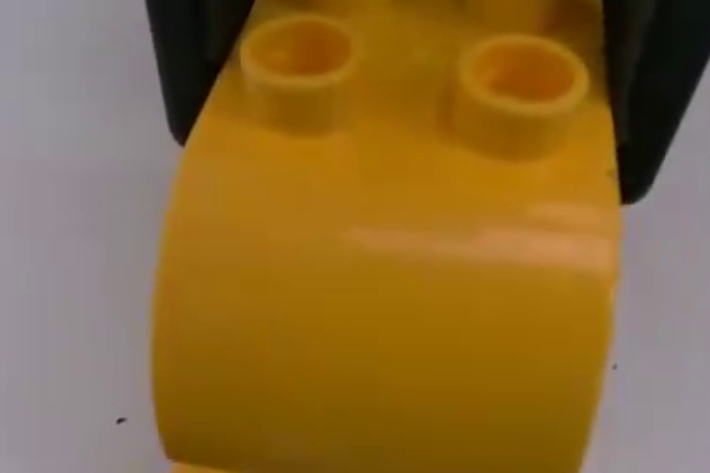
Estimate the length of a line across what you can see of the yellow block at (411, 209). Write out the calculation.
Physical size ≈ 3.2 cm
Endpoints: (177, 176), (618, 239)
Size in the image = √((618 - 177)² + (239 - 176)²) = 445 px
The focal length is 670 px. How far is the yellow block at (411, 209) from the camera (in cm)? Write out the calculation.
Depth = focal length · physical size / size in the image = 670 · 3.2 / 445 = 4.8 cm
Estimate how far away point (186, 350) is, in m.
0.049
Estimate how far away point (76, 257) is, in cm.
13.2
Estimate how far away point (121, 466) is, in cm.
11.1
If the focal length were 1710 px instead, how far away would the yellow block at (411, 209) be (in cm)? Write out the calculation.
Depth = focal length · physical size / size in the image = 1710 · 3.2 / 445 = 12.3 cm
